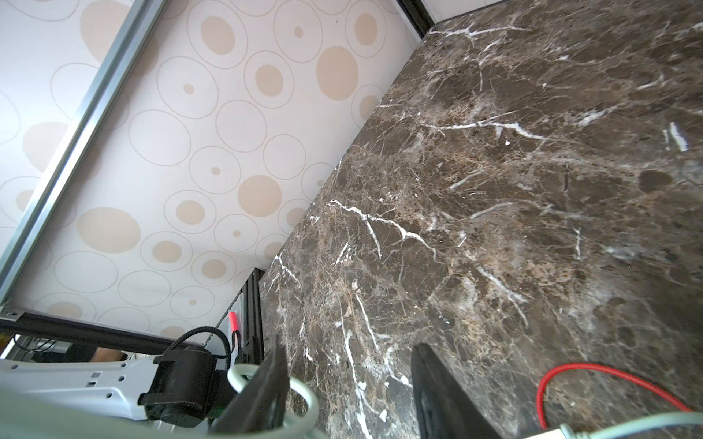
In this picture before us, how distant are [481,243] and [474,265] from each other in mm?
22

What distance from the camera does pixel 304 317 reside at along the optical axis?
418mm

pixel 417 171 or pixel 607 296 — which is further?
pixel 417 171

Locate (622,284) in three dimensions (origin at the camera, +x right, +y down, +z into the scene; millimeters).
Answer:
(183, 43, 166)

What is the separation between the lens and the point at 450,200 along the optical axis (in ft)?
0.994

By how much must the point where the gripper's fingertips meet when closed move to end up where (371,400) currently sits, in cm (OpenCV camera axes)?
(2.3, 13.3, 16.8)

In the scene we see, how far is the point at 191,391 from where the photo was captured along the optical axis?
34.2 centimetres

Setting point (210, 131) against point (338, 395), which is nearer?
point (338, 395)

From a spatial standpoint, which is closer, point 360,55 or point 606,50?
point 606,50

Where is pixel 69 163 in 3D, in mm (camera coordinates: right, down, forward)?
(-512, -90, 449)

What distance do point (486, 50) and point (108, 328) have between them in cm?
97.5

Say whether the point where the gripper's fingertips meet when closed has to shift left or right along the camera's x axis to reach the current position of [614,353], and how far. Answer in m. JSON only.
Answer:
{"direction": "right", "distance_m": 0.168}

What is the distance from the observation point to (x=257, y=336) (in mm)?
507

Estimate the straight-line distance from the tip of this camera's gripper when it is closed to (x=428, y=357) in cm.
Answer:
3.0

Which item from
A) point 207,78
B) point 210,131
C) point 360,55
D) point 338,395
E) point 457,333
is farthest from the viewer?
point 360,55

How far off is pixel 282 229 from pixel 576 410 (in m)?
0.625

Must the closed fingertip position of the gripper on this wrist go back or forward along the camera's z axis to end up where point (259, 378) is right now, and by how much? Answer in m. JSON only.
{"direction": "back", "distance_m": 0.020}

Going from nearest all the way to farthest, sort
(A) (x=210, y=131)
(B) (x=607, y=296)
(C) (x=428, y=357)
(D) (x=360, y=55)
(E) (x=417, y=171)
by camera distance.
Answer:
(C) (x=428, y=357) → (B) (x=607, y=296) → (E) (x=417, y=171) → (A) (x=210, y=131) → (D) (x=360, y=55)

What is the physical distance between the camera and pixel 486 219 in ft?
0.848

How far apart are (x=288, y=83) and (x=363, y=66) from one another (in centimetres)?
18.6

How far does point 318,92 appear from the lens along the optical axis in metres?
0.582

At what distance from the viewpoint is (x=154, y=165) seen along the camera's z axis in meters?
0.517

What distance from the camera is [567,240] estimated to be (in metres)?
0.199

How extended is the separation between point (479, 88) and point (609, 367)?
326 mm

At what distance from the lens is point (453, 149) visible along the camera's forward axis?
0.335 meters

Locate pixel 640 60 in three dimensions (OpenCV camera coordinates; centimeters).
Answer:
(25.5, -12.9, 21.7)

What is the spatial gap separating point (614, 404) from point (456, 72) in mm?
419
